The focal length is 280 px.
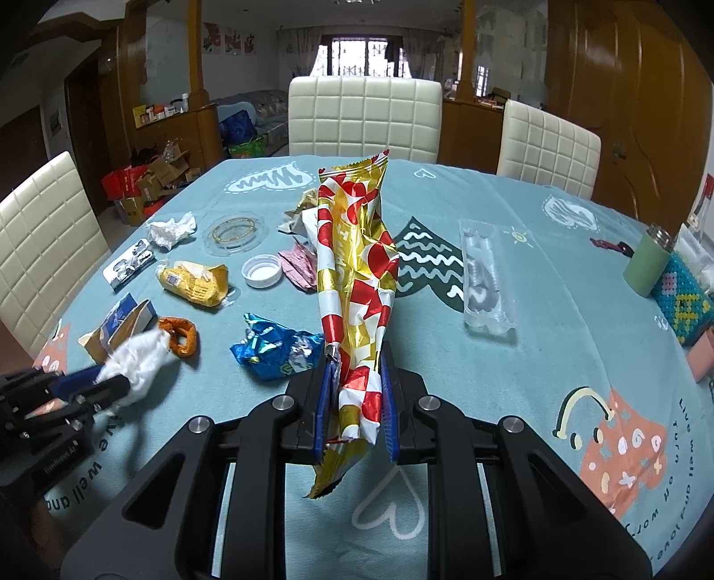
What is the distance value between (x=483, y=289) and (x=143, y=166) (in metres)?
2.62

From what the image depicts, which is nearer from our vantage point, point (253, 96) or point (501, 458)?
point (501, 458)

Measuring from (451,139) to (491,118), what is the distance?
0.35 meters

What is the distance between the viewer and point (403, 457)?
0.202 ft

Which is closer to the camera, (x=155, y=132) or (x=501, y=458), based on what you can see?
(x=501, y=458)

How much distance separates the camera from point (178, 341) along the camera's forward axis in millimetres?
201

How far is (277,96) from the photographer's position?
4242 millimetres

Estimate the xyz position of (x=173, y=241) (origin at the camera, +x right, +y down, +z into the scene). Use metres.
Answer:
(-0.243, -0.060, 0.304)

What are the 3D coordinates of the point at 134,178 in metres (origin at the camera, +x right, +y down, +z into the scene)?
(-1.922, -0.935, 1.664)

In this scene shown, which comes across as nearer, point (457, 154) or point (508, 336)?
point (508, 336)

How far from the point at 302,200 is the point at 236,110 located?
9.208 feet

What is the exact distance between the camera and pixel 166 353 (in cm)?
17.3

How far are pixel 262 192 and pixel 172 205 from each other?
0.18 m

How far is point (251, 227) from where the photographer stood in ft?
1.11

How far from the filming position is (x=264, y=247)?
1.008 ft

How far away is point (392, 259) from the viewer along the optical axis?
0.487 feet

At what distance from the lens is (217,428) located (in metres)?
0.06
